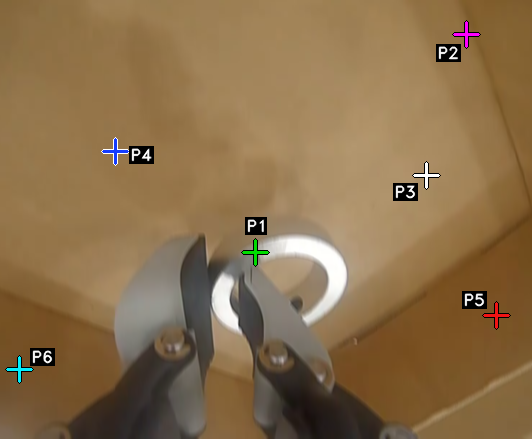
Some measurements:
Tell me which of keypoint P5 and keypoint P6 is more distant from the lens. Keypoint P5.
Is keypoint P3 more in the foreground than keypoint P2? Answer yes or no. No.
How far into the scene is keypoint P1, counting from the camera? 12.4 centimeters.
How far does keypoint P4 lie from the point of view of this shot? 12.3 centimeters.
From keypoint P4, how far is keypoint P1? 6.2 centimeters.
